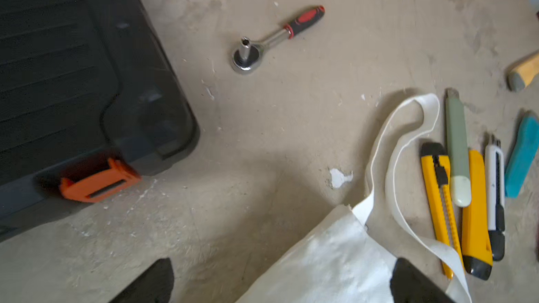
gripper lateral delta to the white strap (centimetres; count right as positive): 17.7
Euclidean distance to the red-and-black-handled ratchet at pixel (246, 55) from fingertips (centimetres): 21.2
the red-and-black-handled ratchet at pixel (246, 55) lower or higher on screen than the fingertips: higher
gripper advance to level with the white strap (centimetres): 11.5
